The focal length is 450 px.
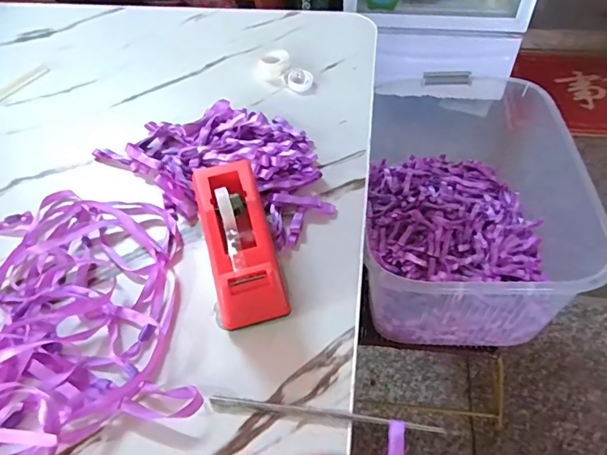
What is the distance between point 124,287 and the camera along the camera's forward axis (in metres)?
0.44

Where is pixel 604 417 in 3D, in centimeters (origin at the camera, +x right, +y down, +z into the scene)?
(70.7, 44.6, 105.6)

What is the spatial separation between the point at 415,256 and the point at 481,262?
0.363 ft

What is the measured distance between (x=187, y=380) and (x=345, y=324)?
0.14 m

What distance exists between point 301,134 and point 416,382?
79.2 centimetres

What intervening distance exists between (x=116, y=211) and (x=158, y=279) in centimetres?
11.3

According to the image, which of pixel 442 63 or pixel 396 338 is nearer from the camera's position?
pixel 396 338

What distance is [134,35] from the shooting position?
75.6 cm

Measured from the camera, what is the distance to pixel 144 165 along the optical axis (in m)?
0.54

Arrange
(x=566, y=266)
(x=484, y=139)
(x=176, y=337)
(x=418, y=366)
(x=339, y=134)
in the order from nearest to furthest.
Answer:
(x=176, y=337), (x=339, y=134), (x=566, y=266), (x=418, y=366), (x=484, y=139)

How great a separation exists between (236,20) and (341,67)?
0.23 m

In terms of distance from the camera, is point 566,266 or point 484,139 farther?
point 484,139

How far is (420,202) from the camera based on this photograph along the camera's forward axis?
86.5 centimetres

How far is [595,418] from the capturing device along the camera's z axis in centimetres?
105.2

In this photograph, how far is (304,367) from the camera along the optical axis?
0.38 meters

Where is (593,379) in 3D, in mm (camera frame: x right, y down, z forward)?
(718, 376, 1113)

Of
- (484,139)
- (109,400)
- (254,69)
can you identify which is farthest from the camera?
(484,139)

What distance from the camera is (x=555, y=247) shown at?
0.80m

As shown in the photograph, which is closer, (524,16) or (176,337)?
(176,337)

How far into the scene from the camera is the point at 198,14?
787mm

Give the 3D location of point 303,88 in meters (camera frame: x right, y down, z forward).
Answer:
(0.000, -0.200, 0.643)

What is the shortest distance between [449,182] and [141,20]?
0.64 m

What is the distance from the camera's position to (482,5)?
4.929 feet
